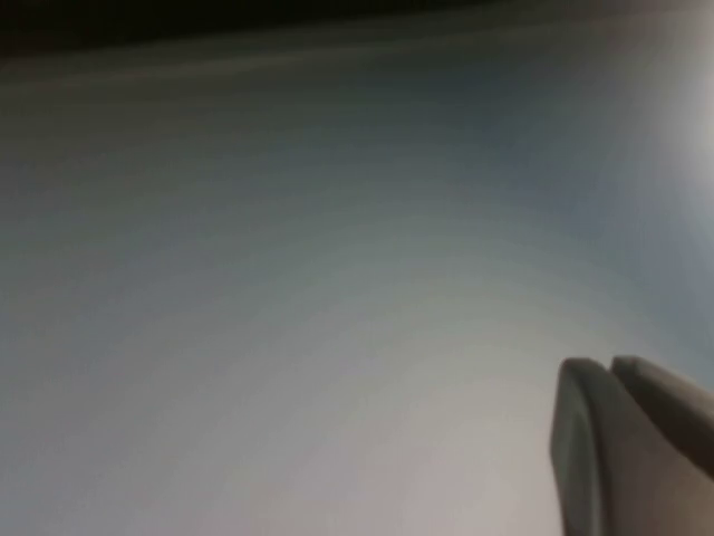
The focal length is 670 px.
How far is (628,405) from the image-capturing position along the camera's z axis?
8.5 centimetres

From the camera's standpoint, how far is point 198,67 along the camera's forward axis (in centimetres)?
65.8

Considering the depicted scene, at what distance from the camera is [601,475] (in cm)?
5.0

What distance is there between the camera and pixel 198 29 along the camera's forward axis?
65.5 centimetres

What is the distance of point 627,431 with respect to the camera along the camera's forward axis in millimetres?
74

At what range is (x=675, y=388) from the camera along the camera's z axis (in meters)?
0.093

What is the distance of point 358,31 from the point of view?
70.6cm

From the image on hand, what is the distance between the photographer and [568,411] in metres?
0.107

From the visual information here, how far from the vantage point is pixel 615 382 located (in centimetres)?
9.5
